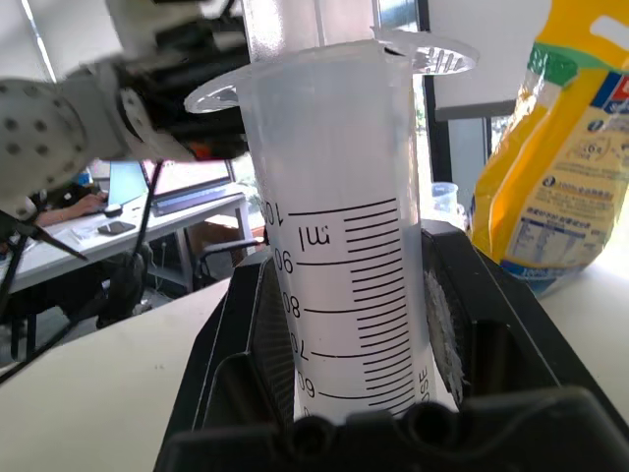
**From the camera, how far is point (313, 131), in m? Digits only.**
0.070

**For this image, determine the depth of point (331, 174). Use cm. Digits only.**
7.1

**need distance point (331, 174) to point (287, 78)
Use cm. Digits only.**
1.9

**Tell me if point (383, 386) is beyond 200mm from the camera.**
no

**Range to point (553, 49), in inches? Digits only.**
10.9

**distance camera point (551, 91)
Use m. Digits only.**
0.280

